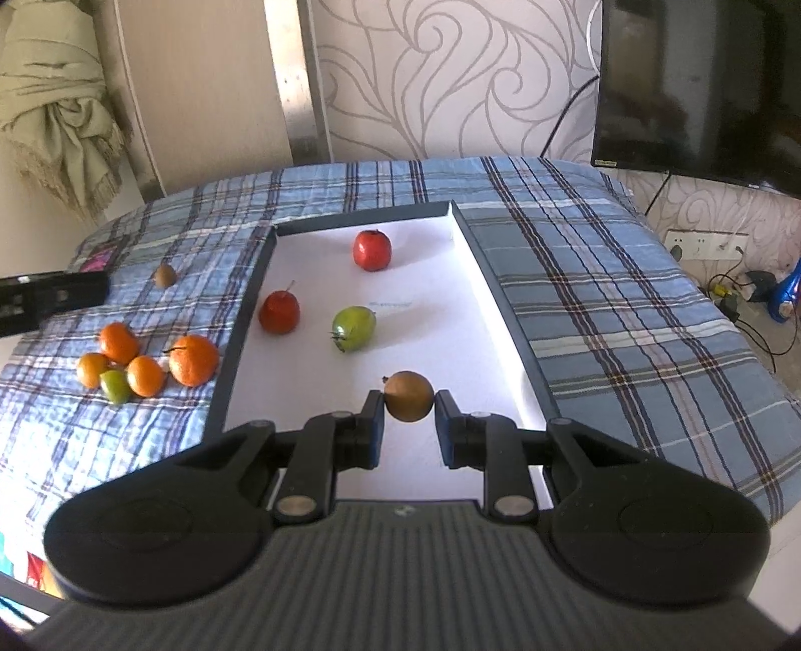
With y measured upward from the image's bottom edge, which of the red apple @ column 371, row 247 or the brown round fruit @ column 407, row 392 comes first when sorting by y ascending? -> the brown round fruit
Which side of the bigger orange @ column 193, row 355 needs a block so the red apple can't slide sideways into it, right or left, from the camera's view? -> right
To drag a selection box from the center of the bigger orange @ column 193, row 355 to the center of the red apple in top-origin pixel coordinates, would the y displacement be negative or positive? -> negative
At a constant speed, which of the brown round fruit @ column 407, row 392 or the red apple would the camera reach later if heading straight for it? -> the red apple
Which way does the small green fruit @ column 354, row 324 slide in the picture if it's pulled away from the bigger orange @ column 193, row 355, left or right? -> right
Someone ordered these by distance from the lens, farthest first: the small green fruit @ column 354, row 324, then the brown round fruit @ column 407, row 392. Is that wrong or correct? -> correct
